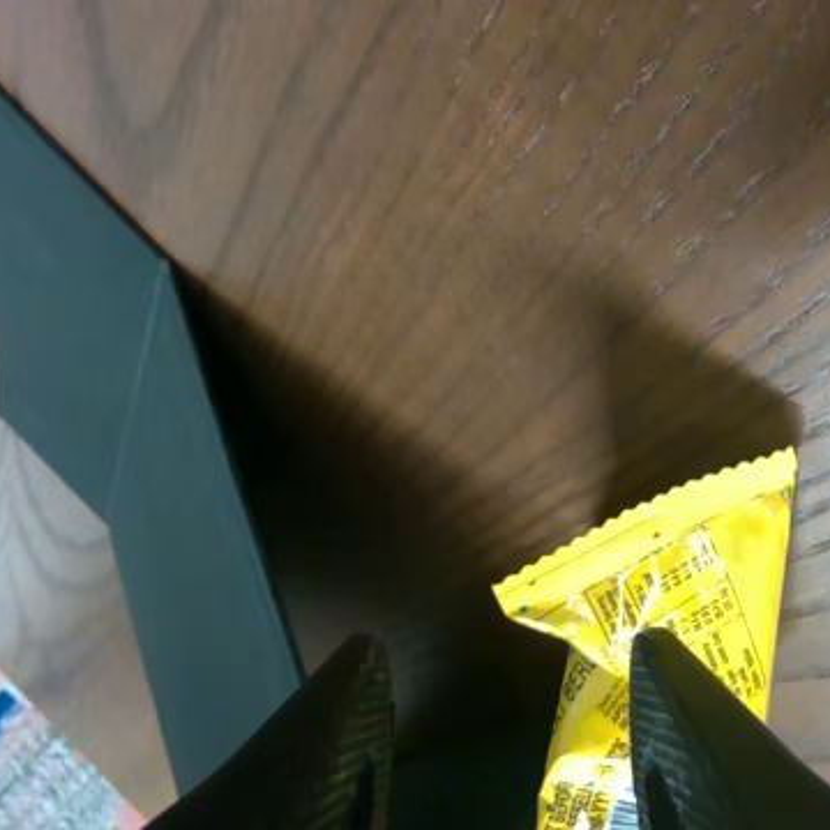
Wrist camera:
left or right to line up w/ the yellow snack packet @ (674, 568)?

Right

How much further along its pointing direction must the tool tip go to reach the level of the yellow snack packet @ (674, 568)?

2.8 cm

